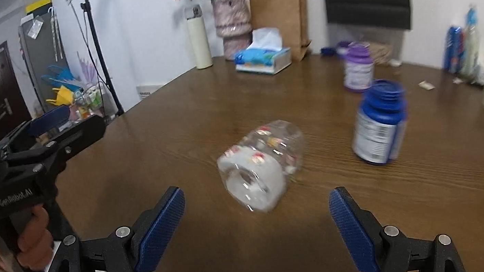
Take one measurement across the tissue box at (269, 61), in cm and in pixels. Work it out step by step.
Physical span ≈ 16.3 cm
Edge pixels: (235, 64), (291, 60)
Span in pixels = √((291 - 235)² + (64 - 60)²) = 56 px
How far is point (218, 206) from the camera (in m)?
0.227
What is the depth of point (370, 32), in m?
0.572
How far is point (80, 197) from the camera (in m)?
0.252
